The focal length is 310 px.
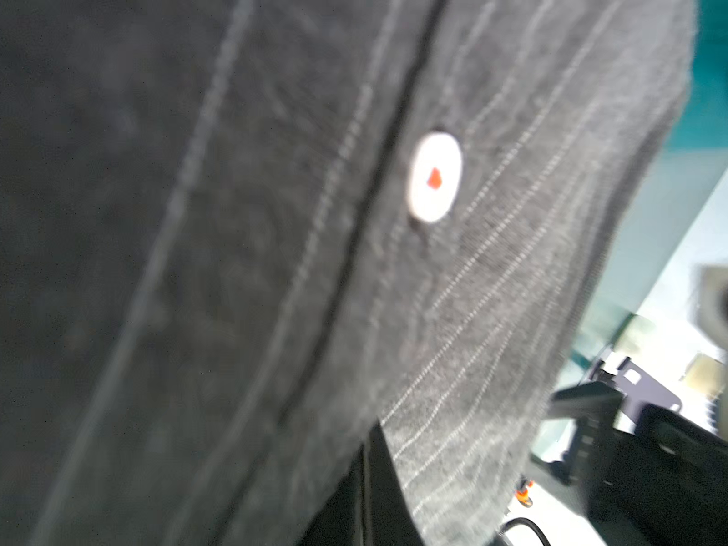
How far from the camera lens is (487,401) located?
13.2 cm

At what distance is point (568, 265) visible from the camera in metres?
0.122

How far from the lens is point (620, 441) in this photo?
168 millimetres

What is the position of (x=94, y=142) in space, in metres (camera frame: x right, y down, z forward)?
(-0.037, -0.017, 0.041)

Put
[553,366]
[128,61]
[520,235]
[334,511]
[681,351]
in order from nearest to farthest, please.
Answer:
[128,61], [334,511], [520,235], [553,366], [681,351]

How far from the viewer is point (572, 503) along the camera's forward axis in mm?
174

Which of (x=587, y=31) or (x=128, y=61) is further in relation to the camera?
(x=587, y=31)

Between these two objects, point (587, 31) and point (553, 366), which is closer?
point (587, 31)

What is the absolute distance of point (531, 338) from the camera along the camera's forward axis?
0.428 feet

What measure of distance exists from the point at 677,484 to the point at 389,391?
0.169 m

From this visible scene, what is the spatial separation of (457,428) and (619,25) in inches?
5.28

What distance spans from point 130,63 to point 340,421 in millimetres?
78

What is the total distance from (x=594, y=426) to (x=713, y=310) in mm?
83

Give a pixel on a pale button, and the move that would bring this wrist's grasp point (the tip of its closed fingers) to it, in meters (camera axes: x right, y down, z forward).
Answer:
[434,178], offset (0.017, -0.068, -0.029)

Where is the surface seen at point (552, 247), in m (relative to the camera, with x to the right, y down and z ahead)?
(0.067, -0.009, 0.109)

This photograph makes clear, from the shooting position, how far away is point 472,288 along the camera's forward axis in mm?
98

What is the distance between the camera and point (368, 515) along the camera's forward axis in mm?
66

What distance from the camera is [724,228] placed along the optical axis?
41.7cm
